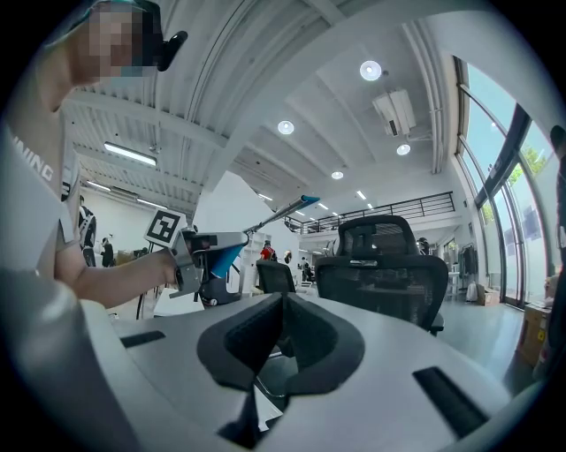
Operator: Could you estimate how far point column 359, row 260 is from the camera? Report lengths in m. Answer in JSON.
Robot: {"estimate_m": 0.409}
Operator: Could you estimate how far point column 329, row 139 is from the camera? Report lengths in m. Answer in JSON.
Robot: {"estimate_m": 4.627}
Operator: Could you estimate how far point column 311, row 257 is from the camera? Report lengths in m. Answer in JSON.
Robot: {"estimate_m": 6.888}
Operator: Could you estimate how far point column 256, row 116 is from the camera? Report lengths in m. Answer in JSON.
Robot: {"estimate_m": 1.169}
Operator: Could you estimate how far point column 334, row 287 is from the camera? Report lengths in m. Answer in JSON.
Robot: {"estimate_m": 0.527}
Operator: Could you estimate how far point column 356, row 305 is from the camera? Report lengths in m. Answer in JSON.
Robot: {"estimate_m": 0.446}
Operator: How far back from the lens is point column 364, row 212? Report lengths in m. Answer in JSON.
Robot: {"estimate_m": 5.537}
